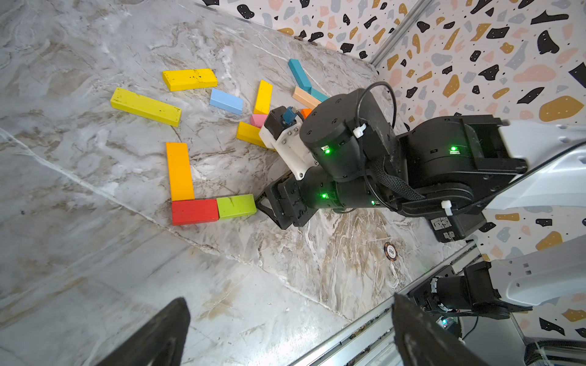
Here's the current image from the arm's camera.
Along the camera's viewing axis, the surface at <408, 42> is 77.9 centimetres out.
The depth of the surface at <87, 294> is 22.4 centimetres.
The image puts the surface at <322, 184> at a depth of 25.1 centimetres.
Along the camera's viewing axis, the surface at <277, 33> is 59.0 centimetres out.
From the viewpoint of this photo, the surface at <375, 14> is 69.6 centimetres away.
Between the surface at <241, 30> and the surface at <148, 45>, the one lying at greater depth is the surface at <241, 30>.
